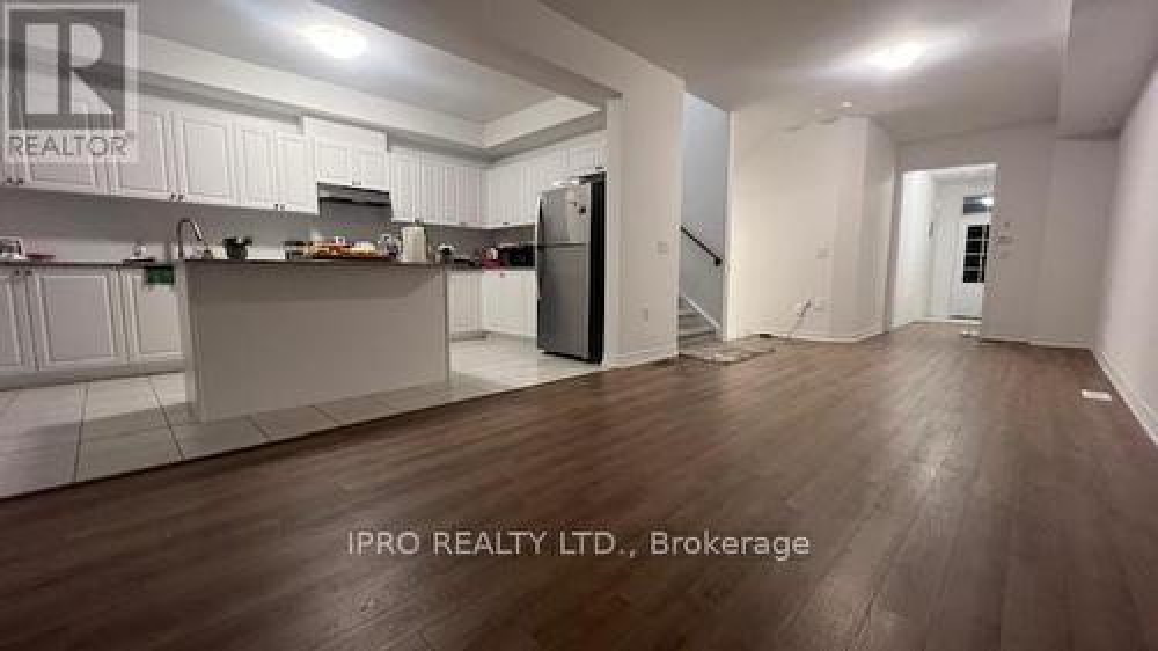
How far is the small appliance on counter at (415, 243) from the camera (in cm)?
356.4
